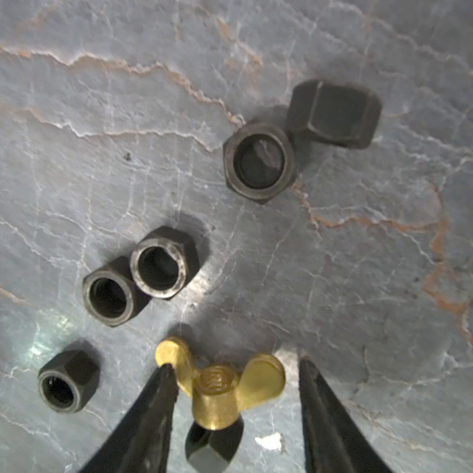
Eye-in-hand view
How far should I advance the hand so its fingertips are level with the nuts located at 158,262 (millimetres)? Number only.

22

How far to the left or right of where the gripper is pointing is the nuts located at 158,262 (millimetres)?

left by 32

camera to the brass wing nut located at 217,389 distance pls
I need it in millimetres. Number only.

93

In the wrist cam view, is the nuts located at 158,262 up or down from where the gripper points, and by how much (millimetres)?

up by 33

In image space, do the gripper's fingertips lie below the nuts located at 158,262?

yes

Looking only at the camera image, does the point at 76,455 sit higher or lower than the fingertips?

lower

